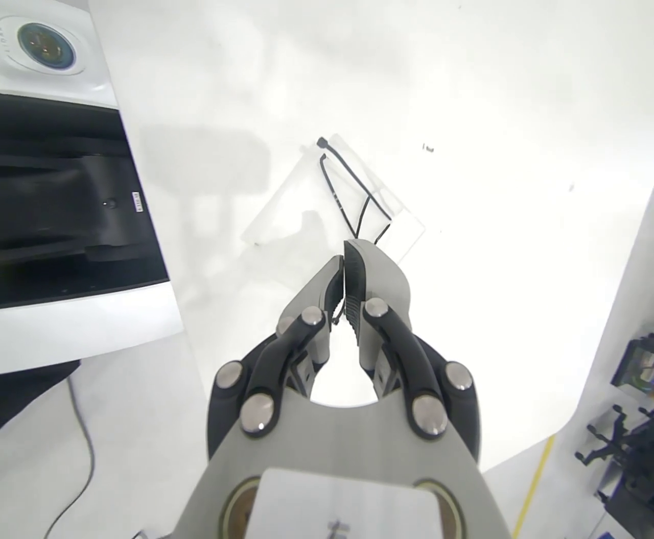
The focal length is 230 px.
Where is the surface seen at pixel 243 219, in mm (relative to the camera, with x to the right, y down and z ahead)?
(-75, -24, 164)

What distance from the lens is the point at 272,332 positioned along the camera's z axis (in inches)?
7.73

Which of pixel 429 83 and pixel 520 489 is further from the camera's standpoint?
pixel 520 489

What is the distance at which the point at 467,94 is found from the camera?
19.2 cm

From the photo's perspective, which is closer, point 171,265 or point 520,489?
point 171,265

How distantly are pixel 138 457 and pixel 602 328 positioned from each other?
1.475m

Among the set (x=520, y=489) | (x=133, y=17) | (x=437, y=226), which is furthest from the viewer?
(x=520, y=489)

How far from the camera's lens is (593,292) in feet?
1.129

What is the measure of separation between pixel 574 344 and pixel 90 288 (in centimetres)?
82.8

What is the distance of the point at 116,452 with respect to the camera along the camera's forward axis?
0.840 m

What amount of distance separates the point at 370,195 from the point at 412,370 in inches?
5.83

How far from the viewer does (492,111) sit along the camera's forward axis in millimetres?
204

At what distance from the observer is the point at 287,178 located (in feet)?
0.546

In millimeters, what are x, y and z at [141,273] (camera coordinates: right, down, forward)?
(-406, 42, 449)

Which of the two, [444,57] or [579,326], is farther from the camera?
[579,326]

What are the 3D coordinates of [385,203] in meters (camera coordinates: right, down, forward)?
(0.033, -0.041, 0.196)

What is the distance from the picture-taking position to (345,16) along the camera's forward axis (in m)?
0.150

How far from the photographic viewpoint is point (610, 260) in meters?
0.336

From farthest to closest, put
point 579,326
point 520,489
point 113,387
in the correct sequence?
point 520,489 → point 113,387 → point 579,326

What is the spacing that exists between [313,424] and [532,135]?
0.301m

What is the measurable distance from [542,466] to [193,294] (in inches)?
131.53

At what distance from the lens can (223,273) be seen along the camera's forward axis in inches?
6.69

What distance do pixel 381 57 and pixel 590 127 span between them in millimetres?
254
